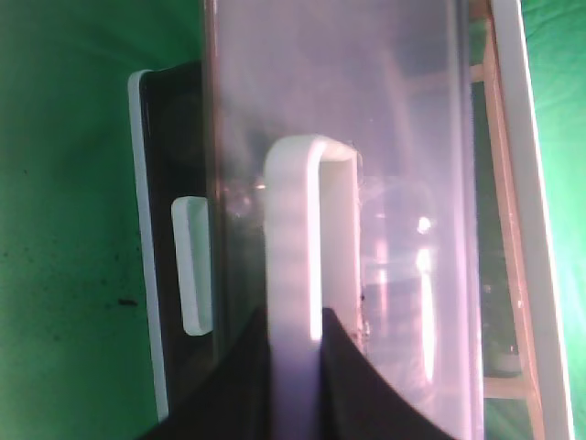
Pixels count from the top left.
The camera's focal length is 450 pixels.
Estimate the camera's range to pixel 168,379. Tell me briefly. Pixel 168,379 has a depth from the camera of 0.348 meters.
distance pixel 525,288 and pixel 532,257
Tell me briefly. The Euclidean distance from pixel 525,288 to pixel 532,257 measures 0.020 meters.
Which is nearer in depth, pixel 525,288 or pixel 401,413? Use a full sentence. Looking at pixel 525,288 and pixel 401,413, the camera sits closer to pixel 401,413.
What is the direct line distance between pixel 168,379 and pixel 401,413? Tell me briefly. distance from pixel 168,379 to pixel 401,413 is roughly 0.317 meters
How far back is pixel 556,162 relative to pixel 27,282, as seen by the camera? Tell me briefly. Relative to pixel 27,282, pixel 556,162 is further back by 0.144 meters.
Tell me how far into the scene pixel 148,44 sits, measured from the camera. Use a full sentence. From where the picture was taken, pixel 148,44 is about 0.447 meters away.
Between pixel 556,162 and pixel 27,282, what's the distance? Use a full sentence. In the real scene, pixel 556,162 and pixel 27,282 are separated by 0.456 meters, point to point.
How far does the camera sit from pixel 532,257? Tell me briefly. The camera's distance to pixel 532,257 comes out to 0.255 meters.
